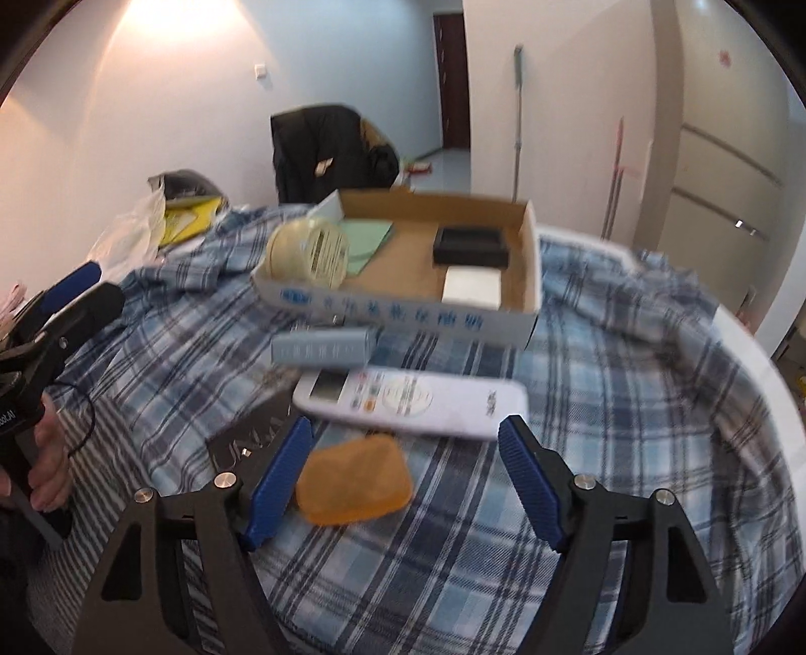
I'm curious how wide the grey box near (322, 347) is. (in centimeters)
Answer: 2.6 cm
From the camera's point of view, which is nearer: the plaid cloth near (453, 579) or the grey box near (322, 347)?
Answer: The plaid cloth
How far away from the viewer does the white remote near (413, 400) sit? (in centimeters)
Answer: 17.8 cm
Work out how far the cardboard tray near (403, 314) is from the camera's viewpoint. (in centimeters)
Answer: 22.7 cm
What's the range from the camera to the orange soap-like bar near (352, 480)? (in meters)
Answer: 0.153 m
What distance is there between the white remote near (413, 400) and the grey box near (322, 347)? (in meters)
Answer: 0.064 m
